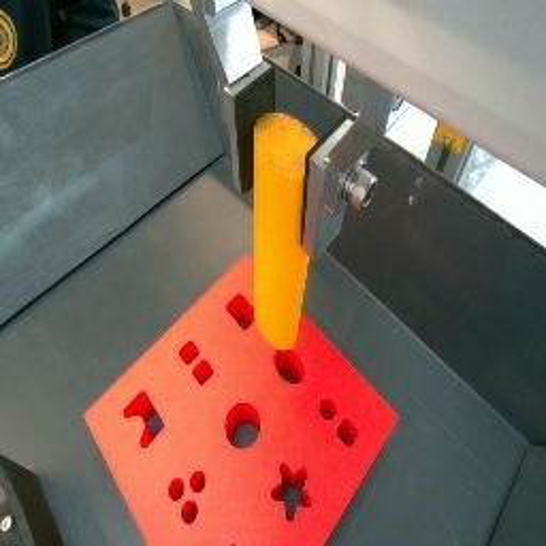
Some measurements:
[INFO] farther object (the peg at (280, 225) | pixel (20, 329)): Pixel (20, 329)
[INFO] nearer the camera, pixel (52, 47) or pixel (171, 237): Pixel (171, 237)
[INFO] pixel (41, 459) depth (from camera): 0.36 metres
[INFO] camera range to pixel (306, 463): 0.32 metres
